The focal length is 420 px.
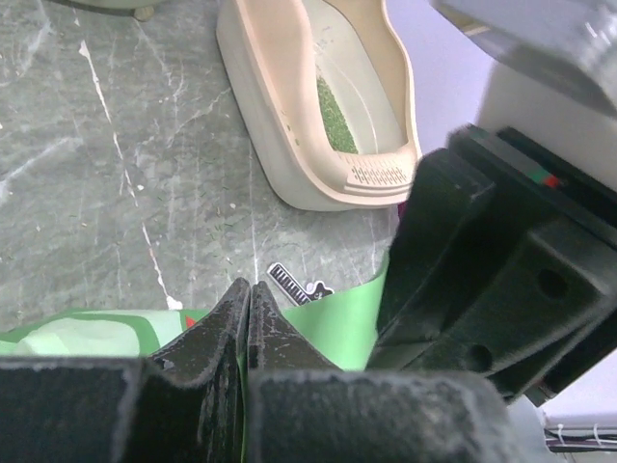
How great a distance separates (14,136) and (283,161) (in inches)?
10.72

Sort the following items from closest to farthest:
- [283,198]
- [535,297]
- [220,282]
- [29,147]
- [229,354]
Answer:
[229,354] → [535,297] → [29,147] → [220,282] → [283,198]

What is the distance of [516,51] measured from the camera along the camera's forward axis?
0.293ft

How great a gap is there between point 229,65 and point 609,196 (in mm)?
517

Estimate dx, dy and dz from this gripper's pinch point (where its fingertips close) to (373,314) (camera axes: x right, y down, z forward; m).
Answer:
(0.042, 0.011, 0.000)

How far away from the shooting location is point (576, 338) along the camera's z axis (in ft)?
0.377

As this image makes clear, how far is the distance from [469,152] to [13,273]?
13.03 inches

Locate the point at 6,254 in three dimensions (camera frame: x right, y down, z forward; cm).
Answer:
(-23.6, 1.8, 30.2)

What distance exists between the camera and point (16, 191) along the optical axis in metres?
0.324

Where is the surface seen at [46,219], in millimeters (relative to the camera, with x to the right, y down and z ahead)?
(-222, -10, 333)

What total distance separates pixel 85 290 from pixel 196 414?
33.7cm

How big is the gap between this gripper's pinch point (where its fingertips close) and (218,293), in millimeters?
289

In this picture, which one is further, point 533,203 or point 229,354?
point 533,203

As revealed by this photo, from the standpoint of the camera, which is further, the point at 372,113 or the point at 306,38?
the point at 372,113

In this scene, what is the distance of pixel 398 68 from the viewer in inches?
25.31

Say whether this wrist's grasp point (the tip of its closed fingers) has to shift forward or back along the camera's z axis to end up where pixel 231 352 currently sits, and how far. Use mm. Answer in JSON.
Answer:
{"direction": "back", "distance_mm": 68}

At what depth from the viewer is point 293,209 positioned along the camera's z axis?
55.1 cm

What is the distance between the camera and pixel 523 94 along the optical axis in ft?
0.403

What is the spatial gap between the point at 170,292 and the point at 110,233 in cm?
7.8

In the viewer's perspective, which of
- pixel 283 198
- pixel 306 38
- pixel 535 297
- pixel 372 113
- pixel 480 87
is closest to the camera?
pixel 535 297

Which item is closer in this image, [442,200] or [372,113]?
[442,200]

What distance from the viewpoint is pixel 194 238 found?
427 mm

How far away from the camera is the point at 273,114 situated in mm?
472

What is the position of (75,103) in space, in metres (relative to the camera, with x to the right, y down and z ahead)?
(-0.230, -0.126, 0.390)

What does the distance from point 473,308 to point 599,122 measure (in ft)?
0.185

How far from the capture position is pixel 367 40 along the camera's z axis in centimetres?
67.2

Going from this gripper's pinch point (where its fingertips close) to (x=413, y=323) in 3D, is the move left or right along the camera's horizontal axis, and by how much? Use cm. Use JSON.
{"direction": "right", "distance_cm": 5.5}
